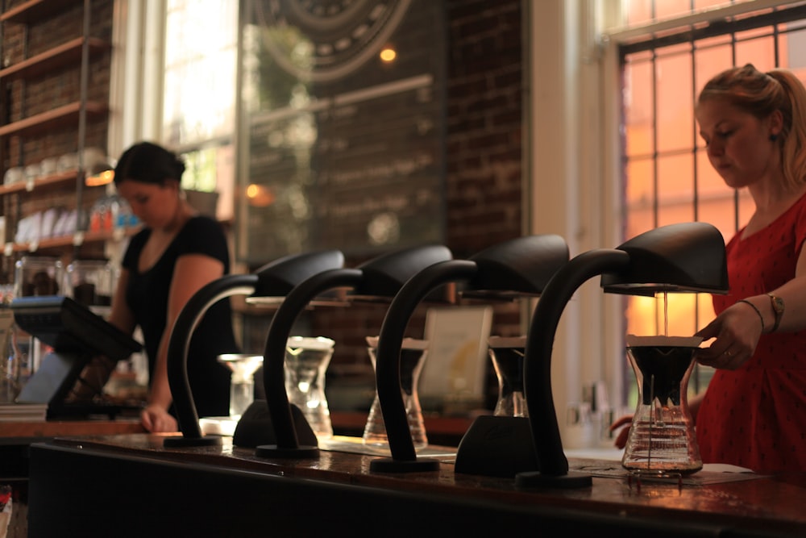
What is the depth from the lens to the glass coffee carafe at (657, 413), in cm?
120.4
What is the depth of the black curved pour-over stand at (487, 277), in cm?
132.4
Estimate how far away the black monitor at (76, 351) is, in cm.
258.4
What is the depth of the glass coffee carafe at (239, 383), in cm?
199.6
